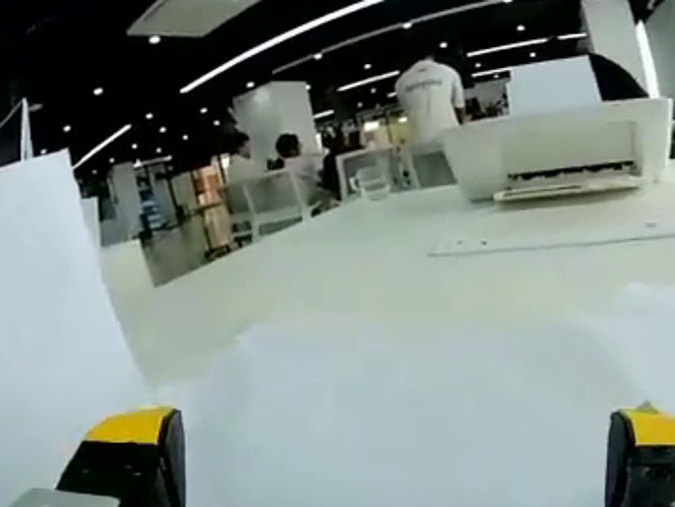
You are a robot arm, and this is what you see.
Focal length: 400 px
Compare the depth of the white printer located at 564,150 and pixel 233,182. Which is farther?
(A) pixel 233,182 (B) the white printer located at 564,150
A
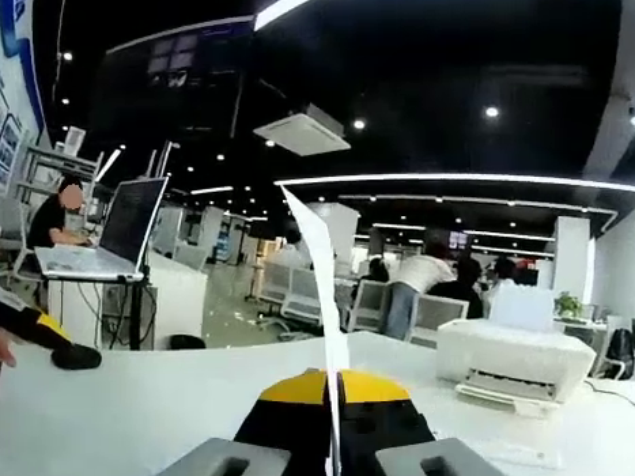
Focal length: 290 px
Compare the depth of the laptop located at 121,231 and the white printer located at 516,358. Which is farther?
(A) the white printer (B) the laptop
B
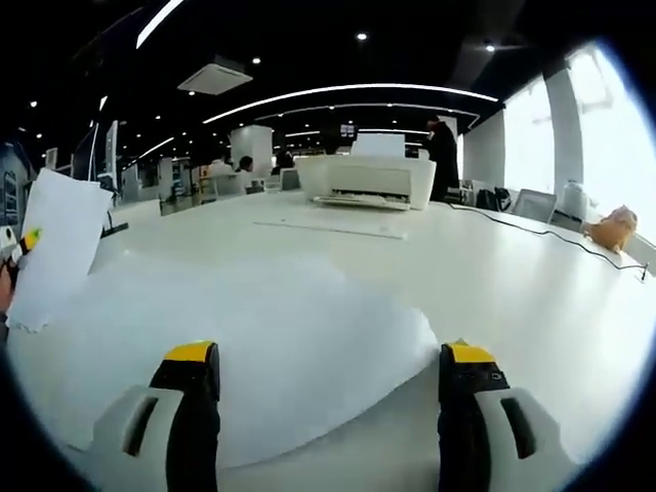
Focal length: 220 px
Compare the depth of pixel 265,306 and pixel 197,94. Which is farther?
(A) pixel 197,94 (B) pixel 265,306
A
